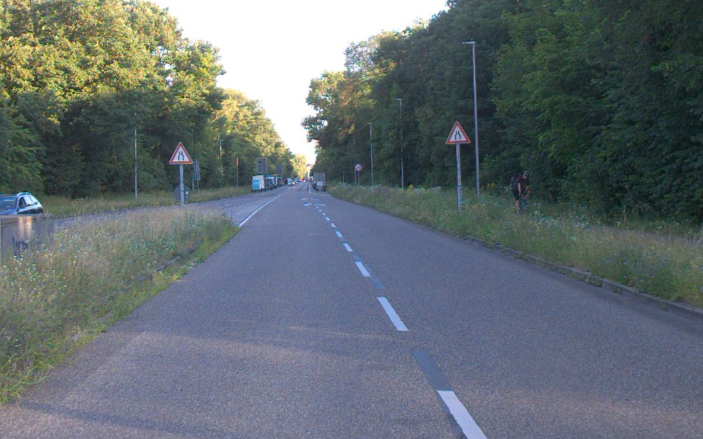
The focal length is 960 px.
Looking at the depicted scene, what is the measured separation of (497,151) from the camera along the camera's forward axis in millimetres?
52658

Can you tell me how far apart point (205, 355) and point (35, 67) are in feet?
211

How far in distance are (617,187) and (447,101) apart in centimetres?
2866

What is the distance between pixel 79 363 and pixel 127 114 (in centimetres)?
6675

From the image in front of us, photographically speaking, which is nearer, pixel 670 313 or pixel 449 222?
pixel 670 313

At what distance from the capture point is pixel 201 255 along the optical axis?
19.0 m

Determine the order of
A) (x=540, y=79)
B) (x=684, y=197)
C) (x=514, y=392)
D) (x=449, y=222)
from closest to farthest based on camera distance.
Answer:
(x=514, y=392), (x=684, y=197), (x=449, y=222), (x=540, y=79)

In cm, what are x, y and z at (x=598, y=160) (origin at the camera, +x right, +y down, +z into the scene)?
(765, -174, 3032)

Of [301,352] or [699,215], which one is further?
[699,215]

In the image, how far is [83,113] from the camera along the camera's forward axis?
70.7 m

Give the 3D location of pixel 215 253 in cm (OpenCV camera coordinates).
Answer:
(-305, 72, 2132)

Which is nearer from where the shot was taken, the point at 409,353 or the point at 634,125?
the point at 409,353

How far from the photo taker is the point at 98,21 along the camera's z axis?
76.1m

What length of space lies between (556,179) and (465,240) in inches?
522

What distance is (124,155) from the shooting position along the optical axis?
242ft

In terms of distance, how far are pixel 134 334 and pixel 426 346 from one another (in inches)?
116

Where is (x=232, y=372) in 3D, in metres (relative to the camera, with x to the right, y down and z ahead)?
(-0.98, 1.19, 7.82)

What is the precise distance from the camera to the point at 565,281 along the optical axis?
618 inches

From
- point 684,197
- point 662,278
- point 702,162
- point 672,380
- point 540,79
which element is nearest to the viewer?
point 672,380

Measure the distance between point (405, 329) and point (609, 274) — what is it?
612 cm

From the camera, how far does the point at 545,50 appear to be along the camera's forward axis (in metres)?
34.7

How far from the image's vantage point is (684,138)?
26.6 metres

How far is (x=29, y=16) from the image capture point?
72.6m
